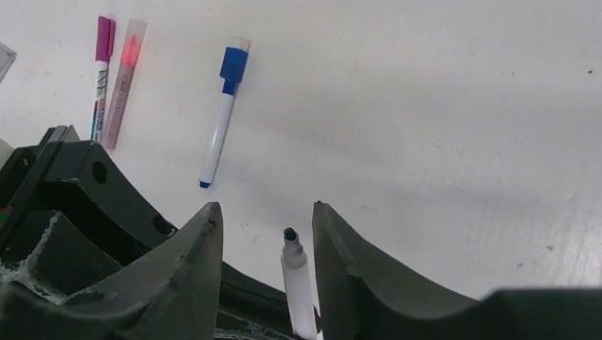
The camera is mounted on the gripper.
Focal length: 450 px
The point at (485, 213) sits 9.9 in from the camera.
From the lens, the point at (106, 165) is about 6.0 in away.
Between the point at (473, 52) and the white pen located at (298, 287), the one that lies farther from the camera is the point at (473, 52).
Of the point at (75, 178) and the point at (267, 149), the one sitting further away is the point at (267, 149).
The range from the camera to the point at (186, 123) is 13.8 in.
The estimated depth of the point at (450, 121) from the camera is 10.3 in.
